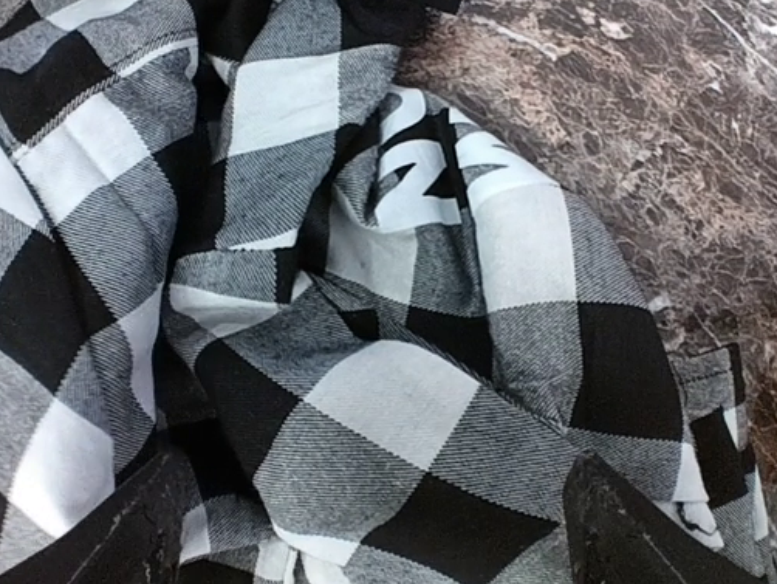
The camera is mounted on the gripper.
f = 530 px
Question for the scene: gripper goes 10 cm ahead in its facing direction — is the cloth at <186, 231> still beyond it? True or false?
false

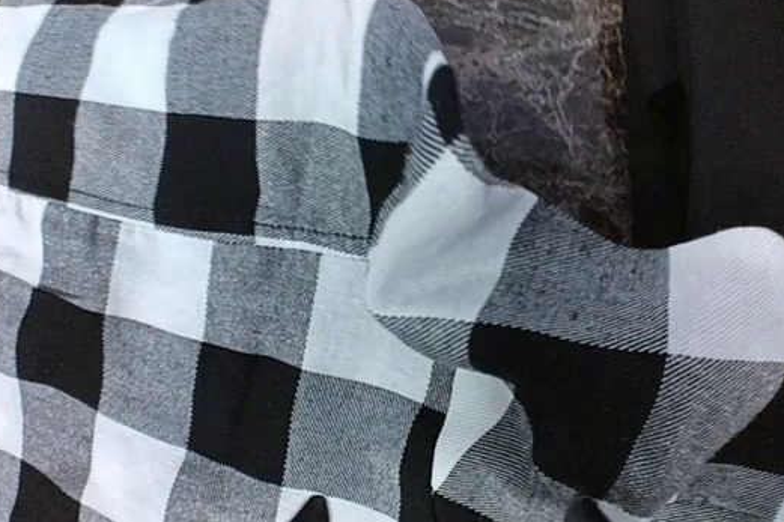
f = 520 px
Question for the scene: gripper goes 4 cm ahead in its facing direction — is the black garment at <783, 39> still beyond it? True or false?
true

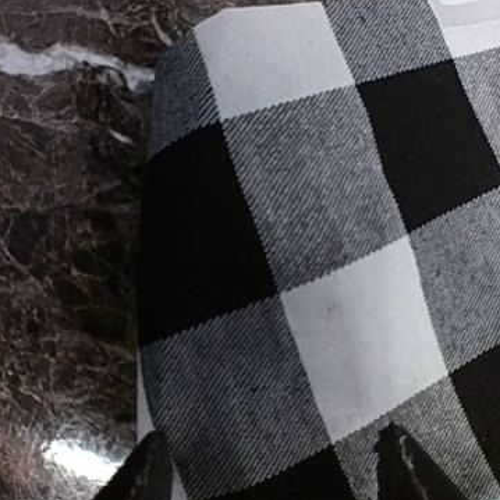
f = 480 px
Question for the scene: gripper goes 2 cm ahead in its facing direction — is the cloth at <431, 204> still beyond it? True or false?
true

